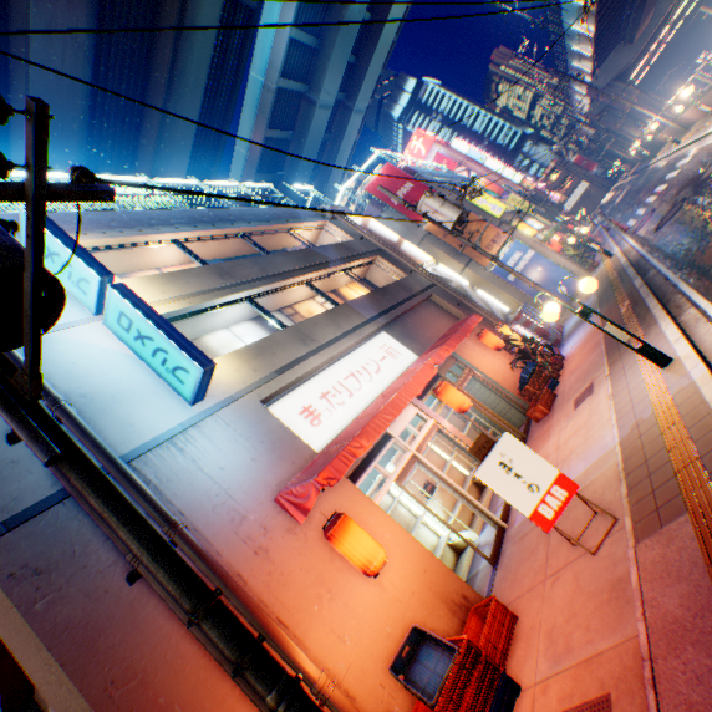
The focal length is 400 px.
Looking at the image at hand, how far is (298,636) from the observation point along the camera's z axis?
517cm

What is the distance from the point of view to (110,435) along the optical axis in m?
6.01

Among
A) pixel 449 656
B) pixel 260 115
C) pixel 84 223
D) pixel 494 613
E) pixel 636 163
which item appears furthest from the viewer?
pixel 636 163

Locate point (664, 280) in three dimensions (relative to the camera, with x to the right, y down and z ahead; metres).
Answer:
(8.37, -2.08, 11.00)

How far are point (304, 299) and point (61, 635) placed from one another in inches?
434

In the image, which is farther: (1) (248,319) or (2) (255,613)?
(1) (248,319)

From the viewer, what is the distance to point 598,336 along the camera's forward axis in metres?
12.2

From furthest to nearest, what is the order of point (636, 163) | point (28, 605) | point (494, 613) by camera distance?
1. point (636, 163)
2. point (494, 613)
3. point (28, 605)

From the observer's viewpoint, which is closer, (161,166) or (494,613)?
(494,613)

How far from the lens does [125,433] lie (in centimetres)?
613

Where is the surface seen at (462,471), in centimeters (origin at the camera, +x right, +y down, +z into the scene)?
(312, 337, 1199)

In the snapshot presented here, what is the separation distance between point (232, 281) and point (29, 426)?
8.24m

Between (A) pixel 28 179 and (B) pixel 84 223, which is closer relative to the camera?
(A) pixel 28 179

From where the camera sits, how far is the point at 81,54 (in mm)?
17303

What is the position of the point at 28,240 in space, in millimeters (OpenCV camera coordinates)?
(-2041, -720, 2396)

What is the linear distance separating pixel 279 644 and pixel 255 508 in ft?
6.22

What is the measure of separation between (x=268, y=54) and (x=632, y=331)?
98.0 feet

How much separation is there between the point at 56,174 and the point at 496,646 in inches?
587

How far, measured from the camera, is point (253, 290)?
1100 cm

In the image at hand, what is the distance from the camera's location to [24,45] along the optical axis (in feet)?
52.2

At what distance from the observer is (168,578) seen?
283 centimetres

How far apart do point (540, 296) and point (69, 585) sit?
2268 cm

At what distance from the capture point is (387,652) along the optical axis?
5.51 meters
